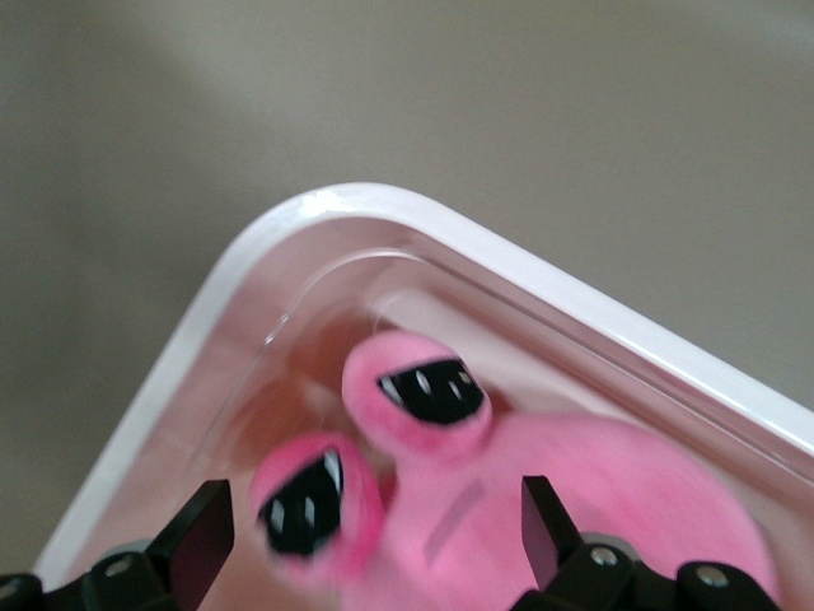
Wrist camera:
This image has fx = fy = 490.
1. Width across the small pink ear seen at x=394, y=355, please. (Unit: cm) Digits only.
5.4
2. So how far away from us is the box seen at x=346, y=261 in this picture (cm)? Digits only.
22.0
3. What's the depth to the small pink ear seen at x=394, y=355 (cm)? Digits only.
22.7
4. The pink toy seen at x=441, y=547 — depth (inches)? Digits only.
8.3
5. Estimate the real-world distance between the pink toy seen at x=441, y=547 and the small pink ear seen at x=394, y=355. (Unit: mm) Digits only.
85
